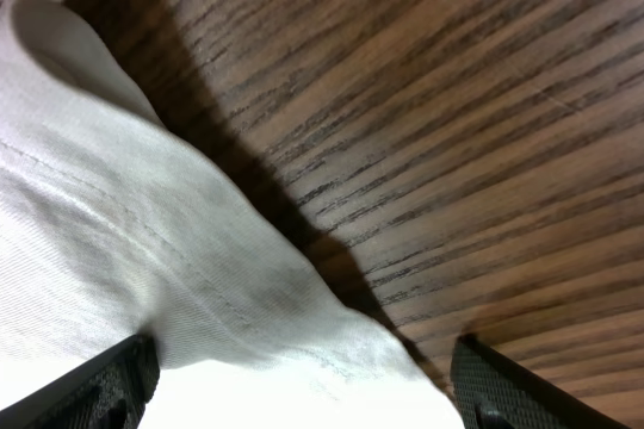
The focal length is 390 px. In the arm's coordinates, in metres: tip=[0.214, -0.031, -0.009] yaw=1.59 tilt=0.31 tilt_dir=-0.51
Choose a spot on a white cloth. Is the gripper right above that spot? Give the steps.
White cloth: pixel (100, 242)
Going straight down, the gripper lands at: (304, 355)
Gap right in the picture ≈ -0.040 m
Gap up in the picture ≈ 0.035 m
Picture right, in the arm's axes = (cos(yaw), sin(yaw)) = (cos(1.59), sin(1.59)) = (-0.019, 1.000)
Picture up, in the arm's axes = (-sin(yaw), cos(yaw)) = (-1.000, -0.019)
Move = gap right × picture right + gap up × picture up = -0.040 × (-0.019, 1.000) + 0.035 × (-1.000, -0.019) = (-0.034, -0.041) m
New position = tip + move = (0.214, -0.031) + (-0.034, -0.041) = (0.180, -0.072) m
Distance to move = √((-0.034)² + (-0.041)²) = 0.053 m
Lined up (within 0.02 m)? 0.053 ≥ 0.02, so no
